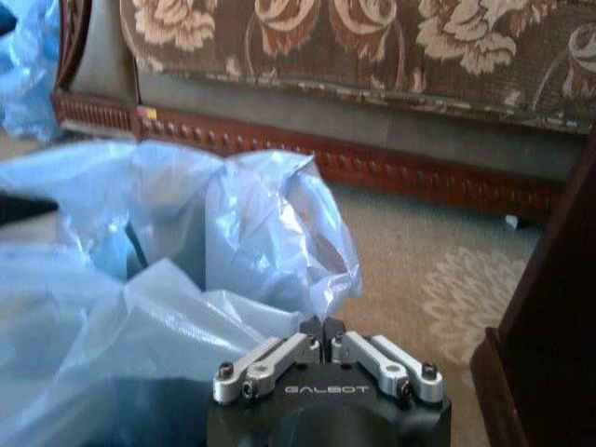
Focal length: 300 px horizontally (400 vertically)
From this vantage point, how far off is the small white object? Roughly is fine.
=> 0.88 m
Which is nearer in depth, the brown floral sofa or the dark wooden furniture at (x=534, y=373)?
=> the dark wooden furniture
